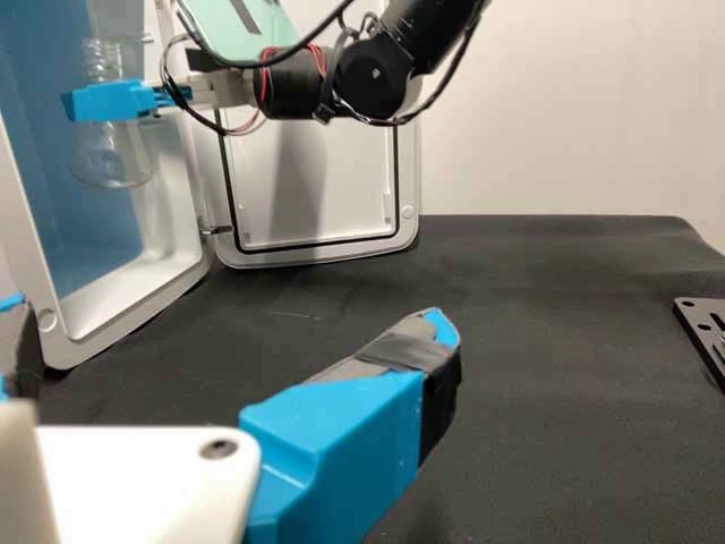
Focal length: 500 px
point (381, 265) camera distance (m) ... 0.622
deeper of point (476, 86) and point (93, 31) ... point (476, 86)
3D distance between point (578, 128) and point (400, 302) (m) ... 0.383
measured depth of point (400, 302) (m) ... 0.524
lens-to-point (71, 320) distance (m) ... 0.469
